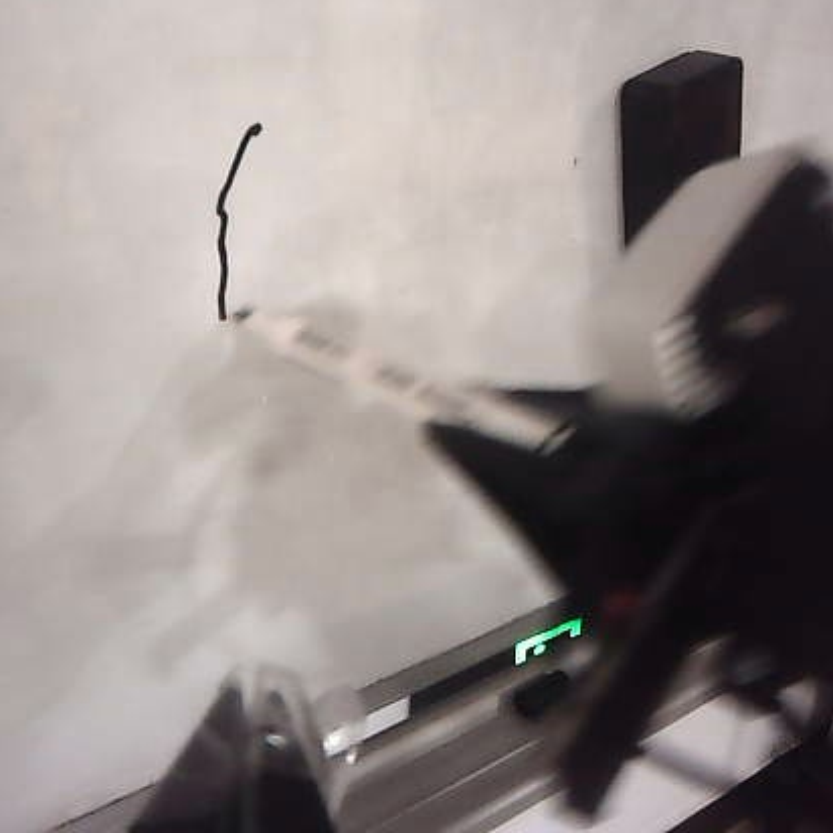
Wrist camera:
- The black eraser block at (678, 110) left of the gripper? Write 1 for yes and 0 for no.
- 0
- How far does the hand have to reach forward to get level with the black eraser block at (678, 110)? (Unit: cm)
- Roughly 32.9 centimeters ahead of the tips.
